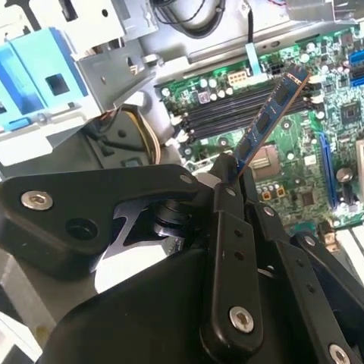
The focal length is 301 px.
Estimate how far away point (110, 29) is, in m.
0.165
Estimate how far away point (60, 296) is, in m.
0.063
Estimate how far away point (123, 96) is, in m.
0.217
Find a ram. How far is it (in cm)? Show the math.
Pixel: (272, 113)
Edge pixels: (236, 159), (302, 68)
Size in pixels = sqrt((302 - 236)**2 + (159 - 68)**2) = 112 px
Real size ~ 5.1 cm
Distance from the camera = focal length * real size / size in pixels = 301 * 5.1 / 112 = 13.7 cm
